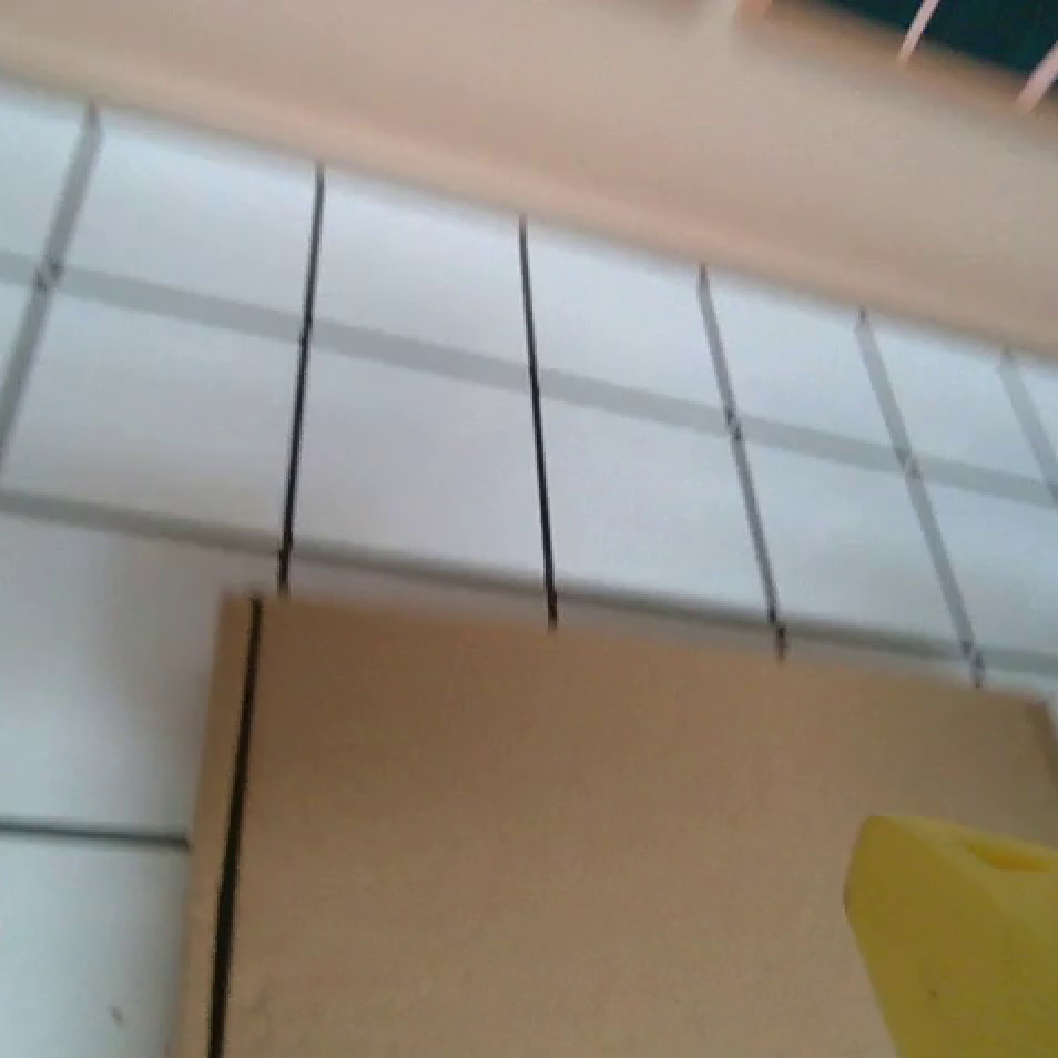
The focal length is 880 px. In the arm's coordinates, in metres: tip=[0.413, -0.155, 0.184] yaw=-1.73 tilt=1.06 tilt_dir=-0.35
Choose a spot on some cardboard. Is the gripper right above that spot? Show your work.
Cardboard: at (520, 843)
Going straight down, the gripper lands at: (213, 995)
Offset right in the picture ≈ 0.088 m
Offset up in the picture ≈ 0.045 m
Picture right, in the arm's axes = (cos(yaw), sin(yaw)) = (cos(-1.73), sin(-1.73)) = (-0.159, -0.987)
Picture up, in the arm's axes = (-sin(yaw), cos(yaw)) = (0.987, -0.159)
Move = offset right × picture right + offset up × picture up = 0.088 × (-0.159, -0.987) + 0.045 × (0.987, -0.159) = (0.030, -0.094) m
Target = tip + move = (0.413, -0.155) + (0.030, -0.094) = (0.443, -0.249) m
Distance to move = √(0.030² + (-0.094)²) = 0.099 m
Lined up (within 0.02 m)? 0.099 ≥ 0.02, so no
